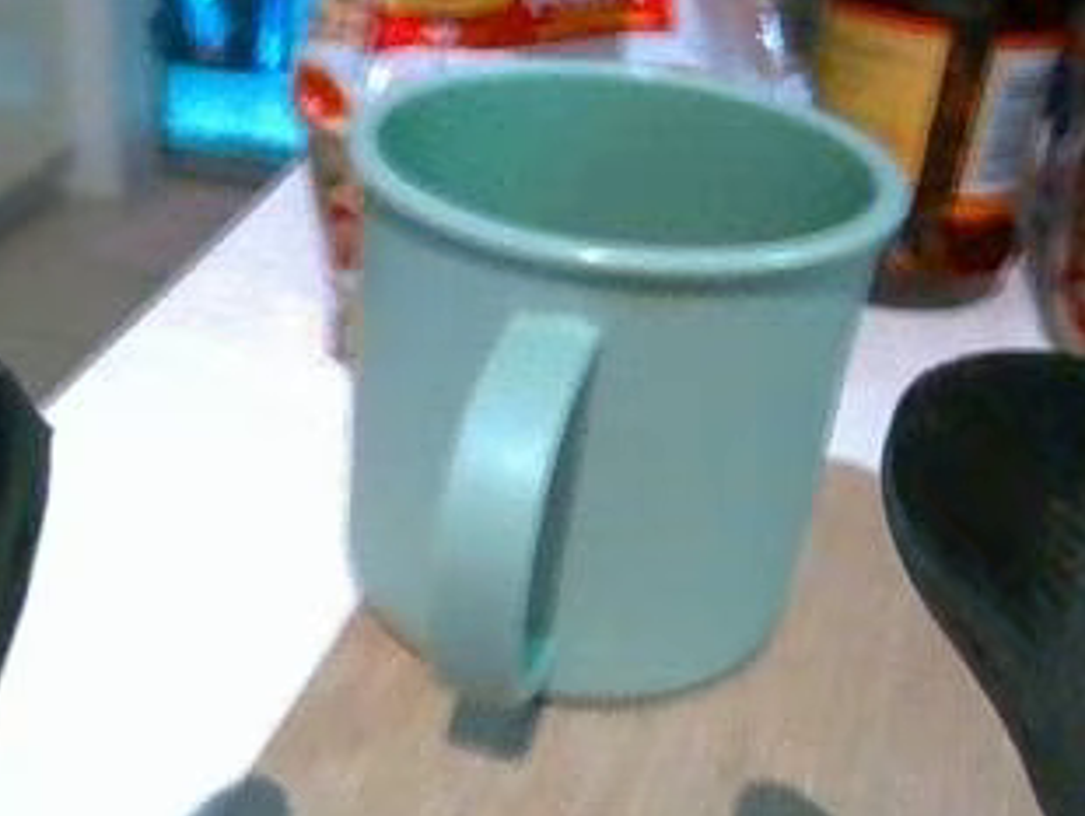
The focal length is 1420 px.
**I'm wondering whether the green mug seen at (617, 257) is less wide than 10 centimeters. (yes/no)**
yes

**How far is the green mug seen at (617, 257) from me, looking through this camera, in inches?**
roughly 7.2 inches

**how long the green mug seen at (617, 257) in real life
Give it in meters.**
roughly 0.105 meters

